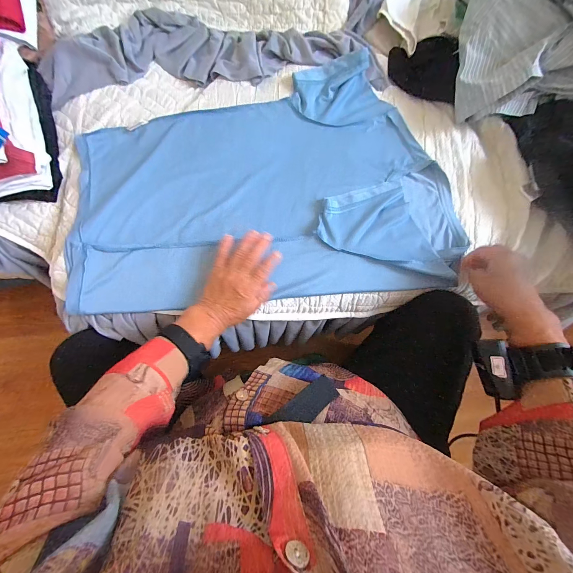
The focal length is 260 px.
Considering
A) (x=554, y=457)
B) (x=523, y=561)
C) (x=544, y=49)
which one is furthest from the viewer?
(x=544, y=49)

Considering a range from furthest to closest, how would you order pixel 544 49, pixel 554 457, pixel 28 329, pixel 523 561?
pixel 28 329
pixel 544 49
pixel 554 457
pixel 523 561

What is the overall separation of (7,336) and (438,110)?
53.91 inches

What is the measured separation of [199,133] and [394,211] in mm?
370

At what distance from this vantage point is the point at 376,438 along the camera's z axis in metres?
0.23

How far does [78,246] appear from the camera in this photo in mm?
410

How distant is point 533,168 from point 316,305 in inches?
16.69

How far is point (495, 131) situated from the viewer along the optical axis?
0.47 metres

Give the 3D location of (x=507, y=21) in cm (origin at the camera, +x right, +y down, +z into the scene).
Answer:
(34.1, -41.0, 40.2)

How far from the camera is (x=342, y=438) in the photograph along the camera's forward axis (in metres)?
0.23

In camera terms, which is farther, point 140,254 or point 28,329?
point 28,329

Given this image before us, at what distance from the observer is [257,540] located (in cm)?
16.7

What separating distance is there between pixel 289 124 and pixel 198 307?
368 mm

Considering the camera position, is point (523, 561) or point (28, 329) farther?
point (28, 329)

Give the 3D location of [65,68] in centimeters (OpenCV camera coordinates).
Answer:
(-41.9, -41.4, 49.5)

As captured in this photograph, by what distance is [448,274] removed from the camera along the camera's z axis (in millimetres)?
404

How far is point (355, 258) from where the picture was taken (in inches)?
16.73

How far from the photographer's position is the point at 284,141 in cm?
47.4

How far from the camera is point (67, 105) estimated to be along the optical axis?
19.52 inches

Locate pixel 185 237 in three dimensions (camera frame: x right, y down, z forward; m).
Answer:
(-0.169, -0.082, 0.438)

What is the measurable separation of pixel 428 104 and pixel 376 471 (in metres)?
0.62

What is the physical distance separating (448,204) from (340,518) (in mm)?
464

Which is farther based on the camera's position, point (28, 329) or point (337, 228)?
point (28, 329)
